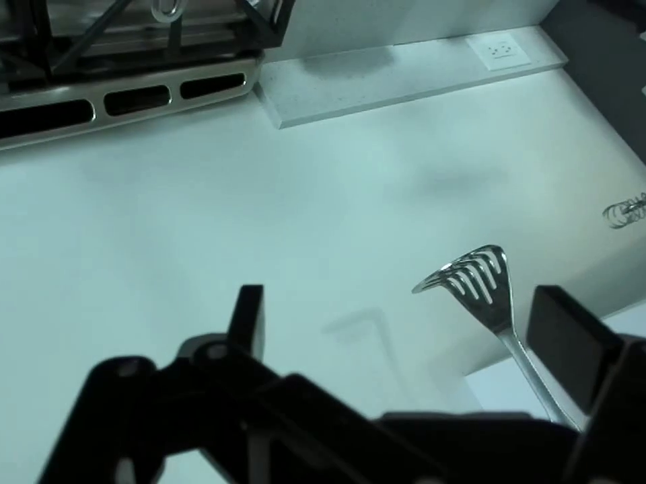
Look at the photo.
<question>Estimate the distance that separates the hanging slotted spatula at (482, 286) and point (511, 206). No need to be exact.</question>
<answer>Between the hanging slotted spatula at (482, 286) and point (511, 206), the distance is 34 cm.</answer>
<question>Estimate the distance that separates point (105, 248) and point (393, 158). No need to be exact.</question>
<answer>Between point (105, 248) and point (393, 158), the distance is 41 cm.</answer>
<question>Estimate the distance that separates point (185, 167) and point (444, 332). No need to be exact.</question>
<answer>Between point (185, 167) and point (444, 332), the distance is 38 cm.</answer>
